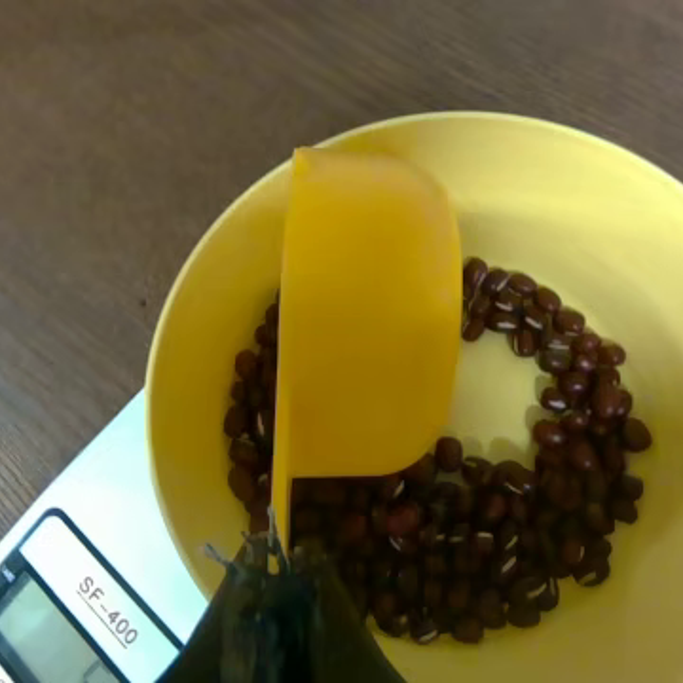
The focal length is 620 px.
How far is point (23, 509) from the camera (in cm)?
20.4
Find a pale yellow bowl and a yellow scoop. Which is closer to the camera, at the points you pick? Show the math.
Pale yellow bowl: at (575, 215), depth: about 13.7 cm
Yellow scoop: at (369, 281), depth: about 11.0 cm
Depths: 11.0 < 13.7
Closer to the camera: yellow scoop
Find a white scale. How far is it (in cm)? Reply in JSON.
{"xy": [74, 609], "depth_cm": 17.2}
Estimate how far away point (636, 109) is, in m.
0.227
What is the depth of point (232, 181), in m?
0.239
